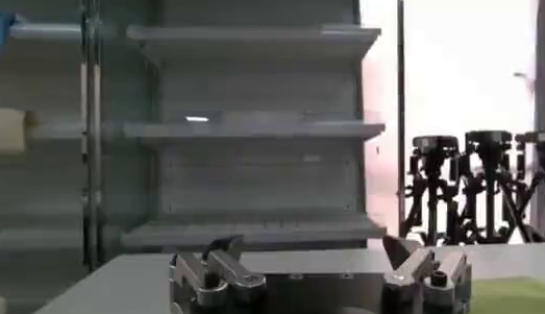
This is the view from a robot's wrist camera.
(1) how far away is pixel (34, 171) from the camera in this shot
No need to be exact.
Solution: 1.5 m
(2) Which one's further back, the green cloth seen at (543, 311) or pixel (209, 151)?
Solution: Pixel (209, 151)
(3) Estimate how far the green cloth seen at (543, 311) lies from pixel (349, 186) in the physical scene. No need to be exact.
Solution: 1.1 m
(4) What's the camera's distance to pixel (349, 186)? No need to be exact.
Solution: 1.5 m
(5) camera to pixel (2, 281) distance pls
No need to be exact.
Solution: 1.5 m
